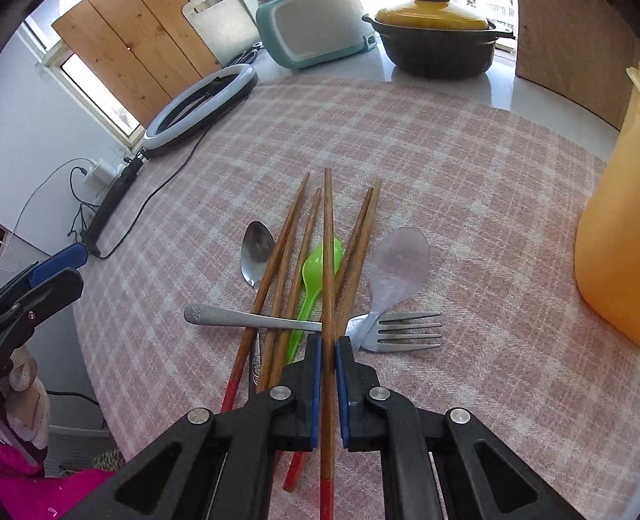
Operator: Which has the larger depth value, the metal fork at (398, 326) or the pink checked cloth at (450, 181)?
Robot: Probably the pink checked cloth.
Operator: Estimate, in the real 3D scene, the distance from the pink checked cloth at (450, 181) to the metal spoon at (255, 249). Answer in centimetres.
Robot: Somewhere around 16.1cm.
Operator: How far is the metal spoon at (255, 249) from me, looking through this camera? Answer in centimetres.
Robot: Its depth is about 20.0cm.
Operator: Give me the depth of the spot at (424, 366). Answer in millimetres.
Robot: Around 134mm.
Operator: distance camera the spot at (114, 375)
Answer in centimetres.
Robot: Around 21.2cm.
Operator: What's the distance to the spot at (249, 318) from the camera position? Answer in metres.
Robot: The depth is 0.163m.
